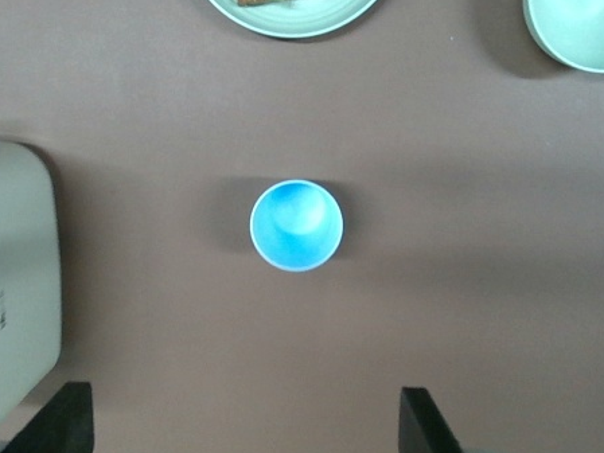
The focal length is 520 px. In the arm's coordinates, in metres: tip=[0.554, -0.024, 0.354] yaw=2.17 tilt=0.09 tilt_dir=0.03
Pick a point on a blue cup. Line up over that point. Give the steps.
Blue cup: pixel (295, 225)
Going straight down, the gripper lands at: (287, 222)
Error right in the picture ~ 0.007 m
Error up in the picture ~ -0.004 m
Picture right, in the arm's axes = (cos(yaw), sin(yaw)) = (cos(2.17), sin(2.17)) = (-0.564, 0.826)
Picture up, in the arm's axes = (-sin(yaw), cos(yaw)) = (-0.826, -0.564)
Move = error right * picture right + error up * picture up = 0.007 * (-0.564, 0.826) + (-0.004) * (-0.826, -0.564) = (-0.001, 0.008) m
Goal = tip + move = (0.554, -0.024) + (-0.001, 0.008) = (0.553, -0.016) m
Length of the move = sqrt((-0.001)**2 + 0.008**2) = 0.008 m
Lined up to begin with (within 0.02 m)? 0.008 < 0.02, so yes
